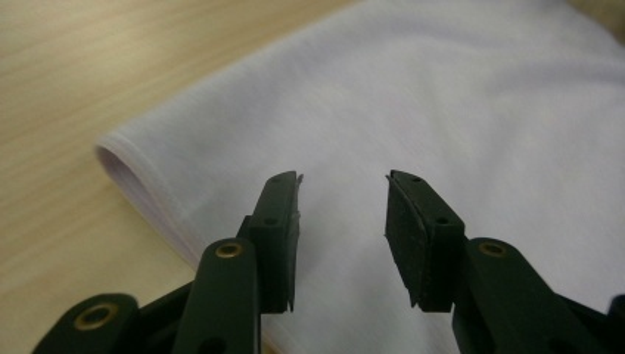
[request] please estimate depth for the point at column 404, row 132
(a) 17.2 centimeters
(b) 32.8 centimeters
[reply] a
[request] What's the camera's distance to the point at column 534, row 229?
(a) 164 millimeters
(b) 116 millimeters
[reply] a
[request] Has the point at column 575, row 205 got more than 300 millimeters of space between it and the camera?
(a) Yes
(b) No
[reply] b
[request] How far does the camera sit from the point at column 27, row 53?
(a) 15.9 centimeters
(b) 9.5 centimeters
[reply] a
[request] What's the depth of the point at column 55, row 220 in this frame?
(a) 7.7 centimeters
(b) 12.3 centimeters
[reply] b
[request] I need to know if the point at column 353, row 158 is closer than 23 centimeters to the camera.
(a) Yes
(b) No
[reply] a
